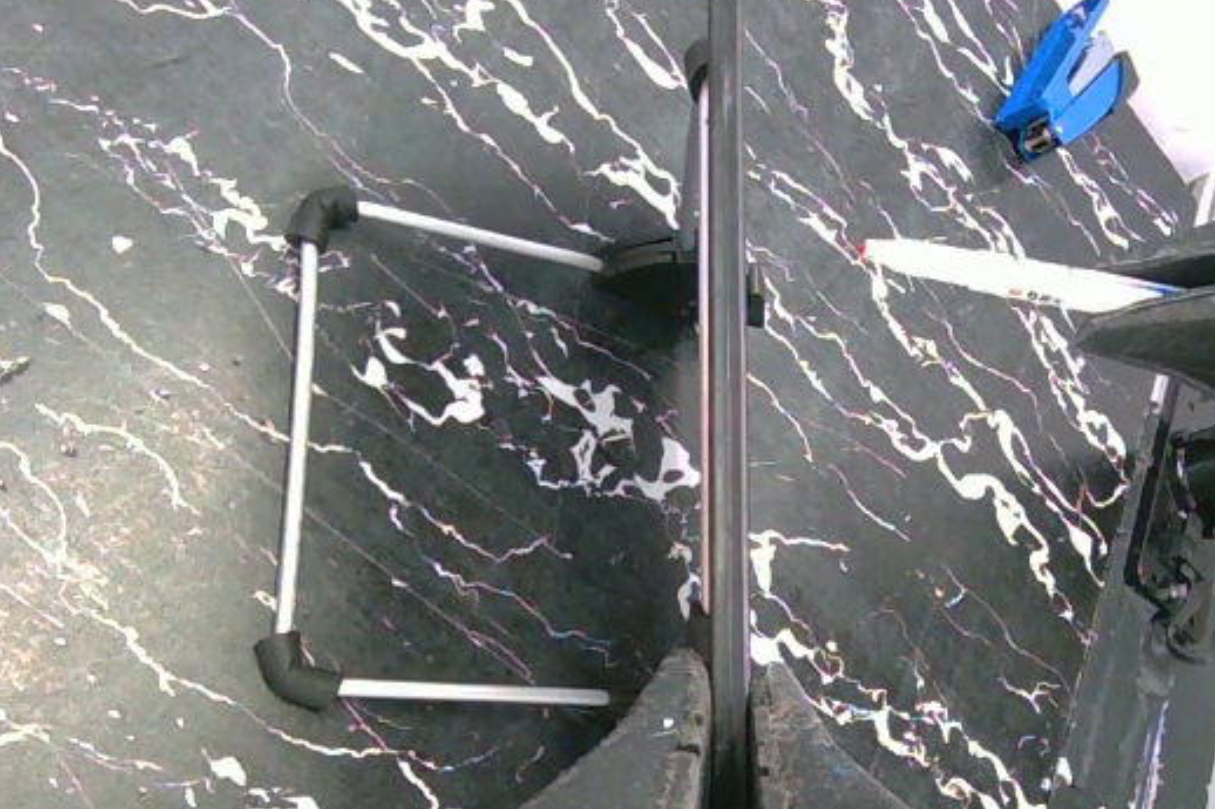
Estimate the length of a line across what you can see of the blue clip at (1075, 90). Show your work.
True size ≈ 5.7 cm
Opposite edges: (1039, 46), (1100, 120)
Size in pixels = √((1100 - 1039)² + (120 - 46)²) = 96 px
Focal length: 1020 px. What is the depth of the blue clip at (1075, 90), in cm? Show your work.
Distance from the camera = focal length × true size / size in pixels = 1020 × 5.7 / 96 = 60.6 cm
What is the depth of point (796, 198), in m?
0.454
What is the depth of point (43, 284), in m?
0.261
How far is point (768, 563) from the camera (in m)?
0.394
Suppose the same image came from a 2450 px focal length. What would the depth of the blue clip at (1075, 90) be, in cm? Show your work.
Distance from the camera = focal length × true size / size in pixels = 2450 × 5.7 / 96 = 145.5 cm
